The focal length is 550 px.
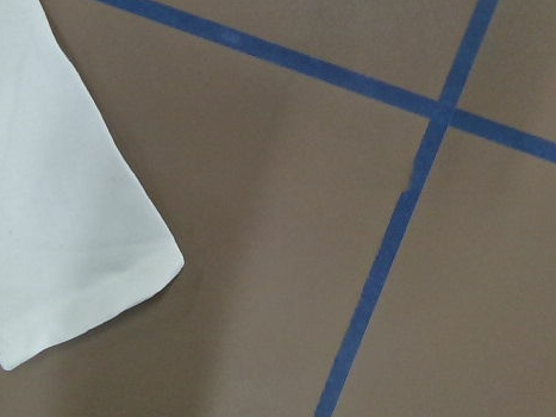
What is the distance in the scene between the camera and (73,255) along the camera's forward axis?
0.31 m

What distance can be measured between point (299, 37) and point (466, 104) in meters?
0.10

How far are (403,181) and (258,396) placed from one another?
0.474 feet

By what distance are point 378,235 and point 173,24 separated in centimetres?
16.0

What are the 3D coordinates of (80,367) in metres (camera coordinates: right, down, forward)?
(-0.115, 0.093, 0.312)

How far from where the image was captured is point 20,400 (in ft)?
1.03

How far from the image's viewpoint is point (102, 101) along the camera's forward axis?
30.3 cm

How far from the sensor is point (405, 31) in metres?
0.30

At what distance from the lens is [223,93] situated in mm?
301

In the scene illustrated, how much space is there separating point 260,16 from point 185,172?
9.3 centimetres

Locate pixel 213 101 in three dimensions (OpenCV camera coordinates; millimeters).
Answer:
(-35, -58, 301)

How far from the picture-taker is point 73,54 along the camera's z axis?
0.988ft

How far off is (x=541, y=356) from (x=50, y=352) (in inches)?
10.87

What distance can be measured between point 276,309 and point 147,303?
0.243 ft

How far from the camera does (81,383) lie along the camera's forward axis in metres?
0.31

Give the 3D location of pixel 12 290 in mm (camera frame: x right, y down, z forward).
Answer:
(-153, 47, 306)

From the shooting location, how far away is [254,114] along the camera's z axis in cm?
30.1

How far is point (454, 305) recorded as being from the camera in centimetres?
30.7
